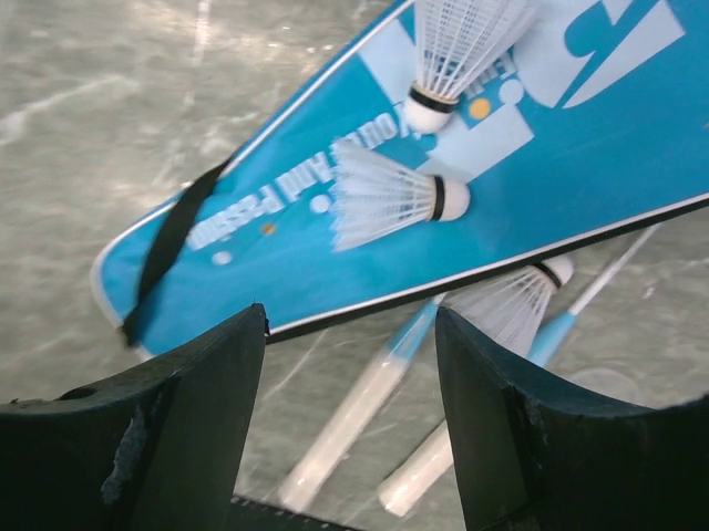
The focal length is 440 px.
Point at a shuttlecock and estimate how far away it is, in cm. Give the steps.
Pixel: (382, 196)
Endpoints: (334, 195), (469, 191)
Size in pixels = sqrt((469 - 334)^2 + (195 - 191)^2) = 135 px
True size: about 8.2 cm
Distance from the camera = focal length * true size / size in pixels = 440 * 8.2 / 135 = 26.7 cm
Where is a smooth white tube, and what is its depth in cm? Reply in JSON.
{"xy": [402, 489], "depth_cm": 33.8}
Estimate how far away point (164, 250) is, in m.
0.286
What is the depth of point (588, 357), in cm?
32.1
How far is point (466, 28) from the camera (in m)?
0.211
